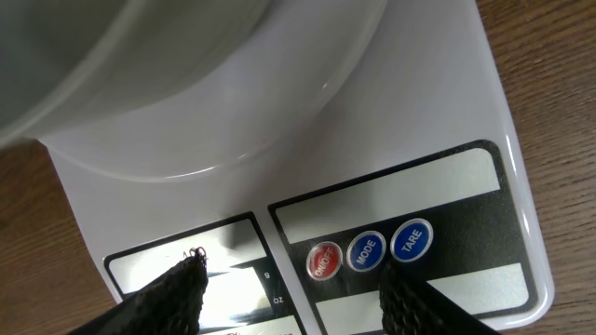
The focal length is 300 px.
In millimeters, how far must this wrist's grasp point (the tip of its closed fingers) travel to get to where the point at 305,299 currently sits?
15

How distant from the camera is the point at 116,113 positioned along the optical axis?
8.8cm

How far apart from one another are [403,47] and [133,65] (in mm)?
73

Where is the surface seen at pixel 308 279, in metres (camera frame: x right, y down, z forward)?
(0.003, 0.038, 0.102)

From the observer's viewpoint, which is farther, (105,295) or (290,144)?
(105,295)

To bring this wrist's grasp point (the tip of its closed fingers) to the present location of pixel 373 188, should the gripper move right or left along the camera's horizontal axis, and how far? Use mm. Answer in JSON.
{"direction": "right", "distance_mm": 23}

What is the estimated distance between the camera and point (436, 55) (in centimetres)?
8.0

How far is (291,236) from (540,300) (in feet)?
0.252

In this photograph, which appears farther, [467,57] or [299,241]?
[299,241]

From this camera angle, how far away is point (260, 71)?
0.076m

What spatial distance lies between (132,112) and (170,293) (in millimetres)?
52

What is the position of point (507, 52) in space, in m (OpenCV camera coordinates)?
(0.067, -0.037, 0.096)

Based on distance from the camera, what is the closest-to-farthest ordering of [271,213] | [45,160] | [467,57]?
1. [467,57]
2. [271,213]
3. [45,160]

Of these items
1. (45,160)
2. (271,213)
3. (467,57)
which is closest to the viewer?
(467,57)

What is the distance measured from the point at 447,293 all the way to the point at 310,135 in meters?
0.065

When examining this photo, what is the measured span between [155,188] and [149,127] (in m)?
0.028

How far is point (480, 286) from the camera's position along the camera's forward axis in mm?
91

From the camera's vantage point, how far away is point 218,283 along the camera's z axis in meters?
0.110

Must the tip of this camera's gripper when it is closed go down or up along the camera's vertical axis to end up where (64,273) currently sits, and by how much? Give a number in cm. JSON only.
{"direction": "down", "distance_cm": 2.0}

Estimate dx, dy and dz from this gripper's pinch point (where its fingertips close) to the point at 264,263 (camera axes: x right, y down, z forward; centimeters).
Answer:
(-1.1, -0.1, 0.9)

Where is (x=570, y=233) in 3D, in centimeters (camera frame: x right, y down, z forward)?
(8.9, 2.1, 9.8)

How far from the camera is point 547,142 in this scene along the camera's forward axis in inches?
3.79

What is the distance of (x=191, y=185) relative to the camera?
102 mm

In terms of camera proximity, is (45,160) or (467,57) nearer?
(467,57)

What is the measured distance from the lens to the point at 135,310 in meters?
0.062

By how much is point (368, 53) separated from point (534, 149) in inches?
2.54

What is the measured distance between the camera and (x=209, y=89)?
0.261 ft
